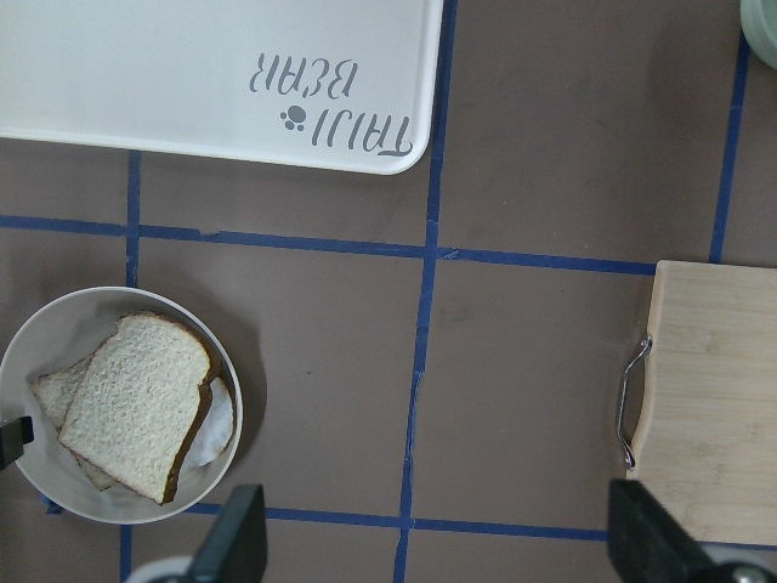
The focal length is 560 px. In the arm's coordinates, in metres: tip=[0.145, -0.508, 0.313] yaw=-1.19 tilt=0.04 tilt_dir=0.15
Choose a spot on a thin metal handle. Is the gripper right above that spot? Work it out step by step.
Thin metal handle: at (646, 345)
Spot straight below the gripper: (403, 333)
Offset right in the picture: about 0.201 m
Offset up in the picture: about -0.014 m
Picture right, in the arm's axes = (cos(yaw), sin(yaw)) = (cos(-1.19), sin(-1.19)) = (0.372, -0.928)
Picture up, in the arm's axes = (-sin(yaw), cos(yaw)) = (0.928, 0.372)
Move = offset right * picture right + offset up * picture up = 0.201 * (0.372, -0.928) + (-0.014) * (0.928, 0.372) = (0.062, -0.192) m
New position = tip + move = (0.145, -0.508) + (0.062, -0.192) = (0.207, -0.700) m
Distance to move = sqrt(0.062^2 + (-0.192)^2) = 0.202 m
Lined up (within 0.02 m)? 0.202 >= 0.02, so no
